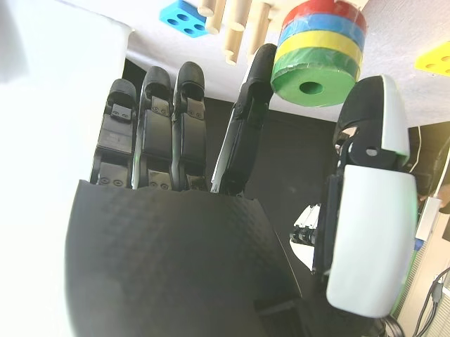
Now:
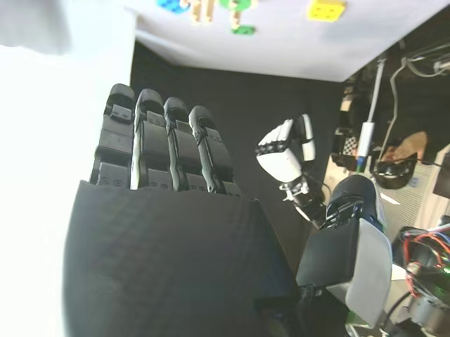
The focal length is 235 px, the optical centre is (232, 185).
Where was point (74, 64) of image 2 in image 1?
[26, 97]
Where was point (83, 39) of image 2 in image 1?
[42, 61]
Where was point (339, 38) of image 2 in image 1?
[431, 95]
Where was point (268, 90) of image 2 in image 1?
[289, 128]
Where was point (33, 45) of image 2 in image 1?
out of view
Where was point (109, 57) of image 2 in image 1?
[81, 91]
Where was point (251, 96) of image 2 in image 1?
[269, 135]
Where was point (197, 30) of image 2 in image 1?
[216, 60]
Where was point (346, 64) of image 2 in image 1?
[412, 119]
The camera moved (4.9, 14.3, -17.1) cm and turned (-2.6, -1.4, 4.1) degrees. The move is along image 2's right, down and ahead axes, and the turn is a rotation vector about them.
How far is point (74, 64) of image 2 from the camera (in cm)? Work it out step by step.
Same point in image 1: (26, 97)
Lens distortion: too large to triangulate
Depth by eye ≈ 49.5 cm
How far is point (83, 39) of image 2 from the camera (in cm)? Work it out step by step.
Same point in image 1: (42, 61)
Lens distortion: too large to triangulate
Depth by eye ≈ 48.2 cm
